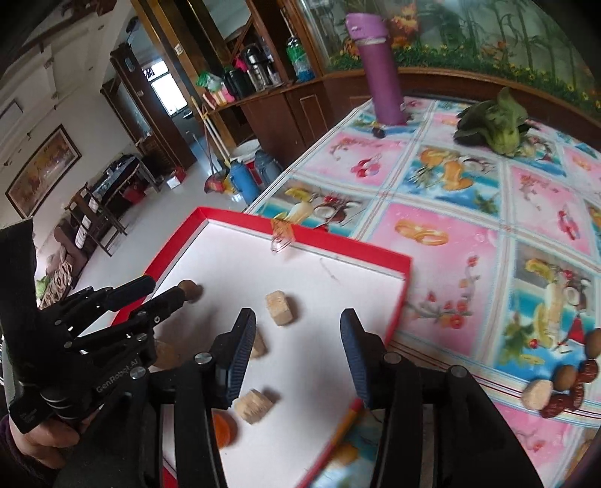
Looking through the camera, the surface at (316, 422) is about 12.5 cm away.
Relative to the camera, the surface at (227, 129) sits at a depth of 172.1 cm.
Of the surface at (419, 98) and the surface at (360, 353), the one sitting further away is the surface at (419, 98).
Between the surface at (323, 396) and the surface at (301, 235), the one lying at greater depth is the surface at (301, 235).
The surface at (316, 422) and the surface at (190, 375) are 10.7 cm apart.
